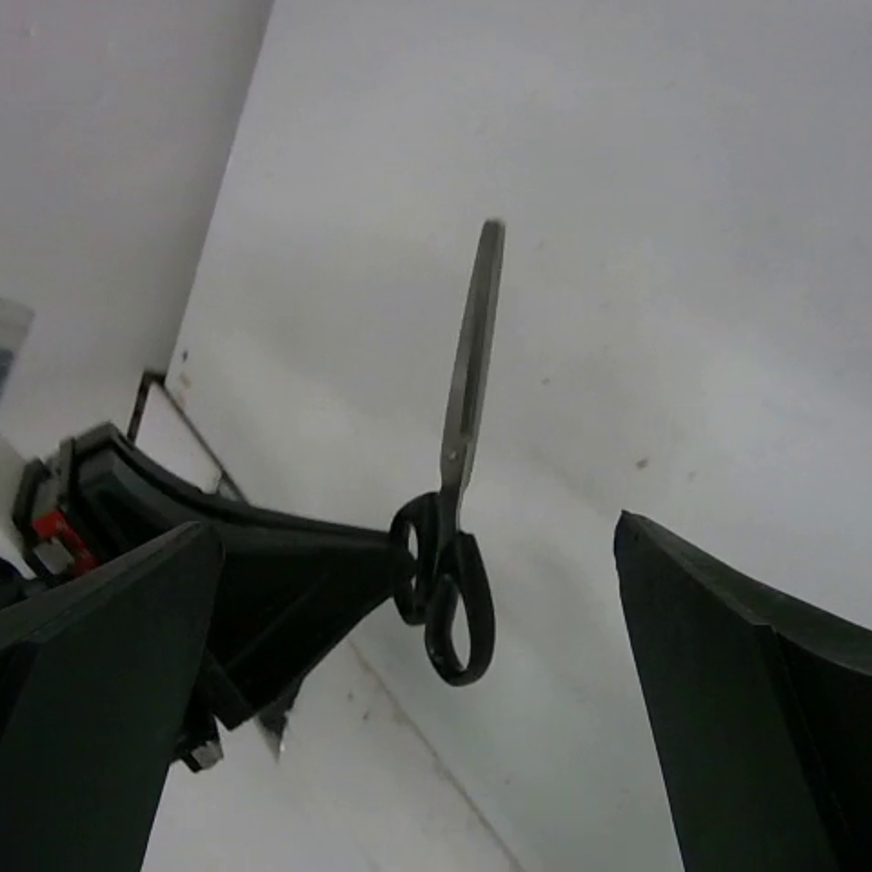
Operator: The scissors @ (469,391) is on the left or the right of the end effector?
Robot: Right, that's it.
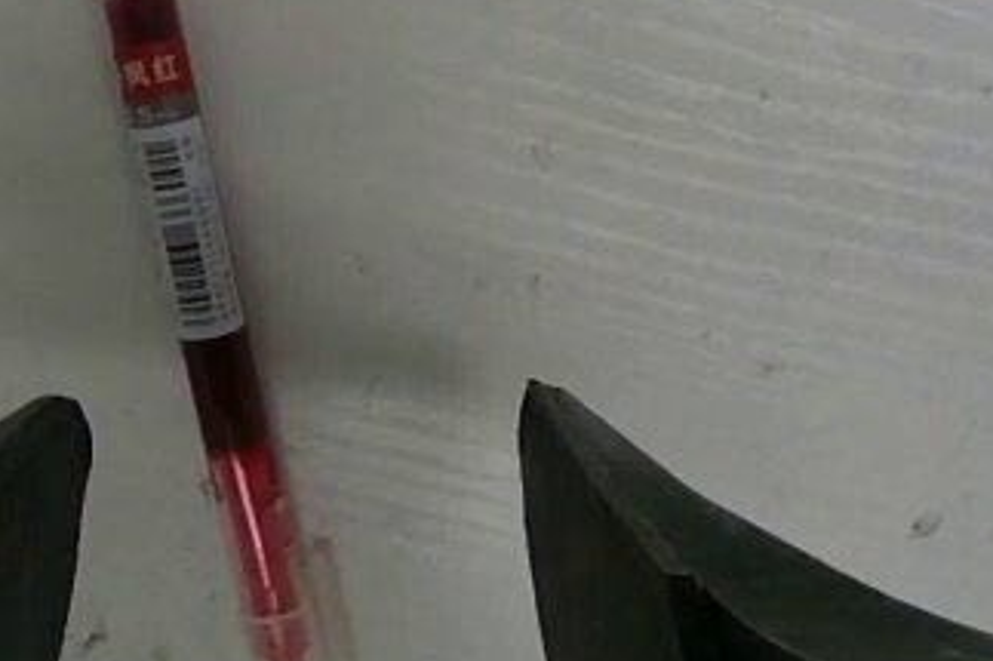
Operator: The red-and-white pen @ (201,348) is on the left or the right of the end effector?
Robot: Left, that's it.
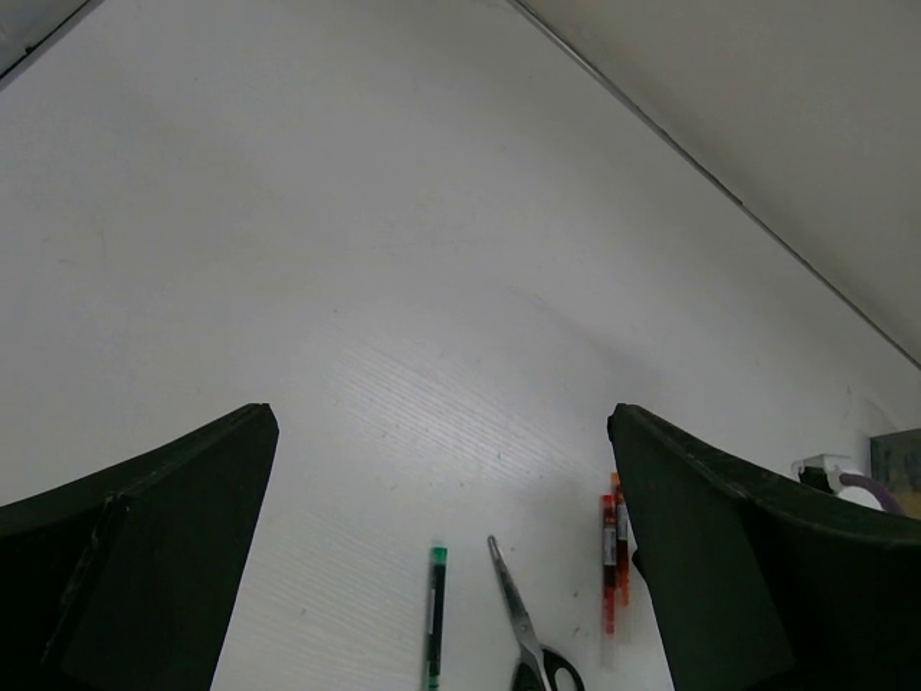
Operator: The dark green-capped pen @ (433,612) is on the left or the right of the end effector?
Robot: Left, that's it.
